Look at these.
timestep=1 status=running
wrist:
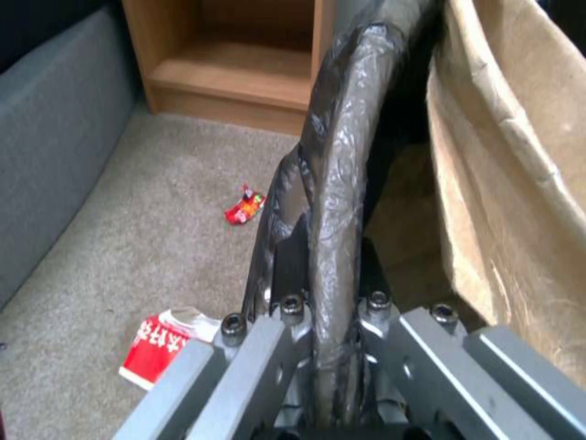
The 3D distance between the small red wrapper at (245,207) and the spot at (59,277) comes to 296 millimeters.
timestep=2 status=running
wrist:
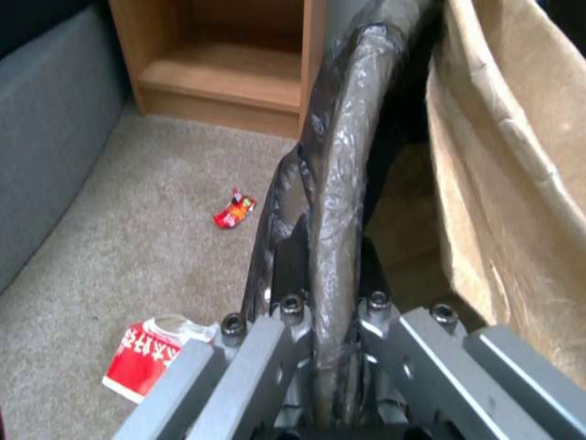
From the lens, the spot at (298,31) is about 852 millimeters away.
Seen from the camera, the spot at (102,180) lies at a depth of 561 millimeters.
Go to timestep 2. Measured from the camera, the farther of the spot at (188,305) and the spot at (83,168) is the spot at (83,168).
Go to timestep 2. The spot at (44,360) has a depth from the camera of 376 millimeters.
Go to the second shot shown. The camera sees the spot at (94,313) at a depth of 416 millimeters.
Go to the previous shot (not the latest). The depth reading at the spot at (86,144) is 528 millimeters.
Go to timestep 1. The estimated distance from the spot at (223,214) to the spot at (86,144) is 259 millimeters.
